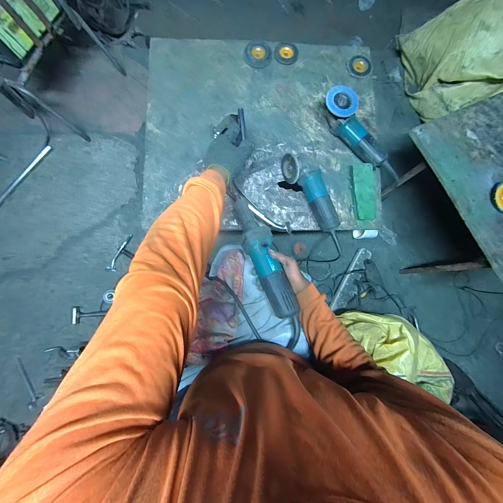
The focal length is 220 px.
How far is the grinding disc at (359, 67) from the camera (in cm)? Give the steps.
Edges: (347, 66), (371, 66)
Real size ~ 8.3 cm
Size in the image = 371 - 347 = 24 px
Distance from the camera = focal length * real size / size in the image = 220 * 8.3 / 24 = 76.1 cm
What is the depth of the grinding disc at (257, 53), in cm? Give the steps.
Edges: (244, 55), (271, 55)
Real size ~ 9.4 cm
Size in the image = 271 - 244 = 27 px
Distance from the camera = focal length * real size / size in the image = 220 * 9.4 / 27 = 76.6 cm
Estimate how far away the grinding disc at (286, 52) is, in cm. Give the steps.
Edges: (274, 54), (298, 54)
Real size ~ 8.1 cm
Size in the image = 298 - 274 = 24 px
Distance from the camera = focal length * real size / size in the image = 220 * 8.1 / 24 = 74.2 cm
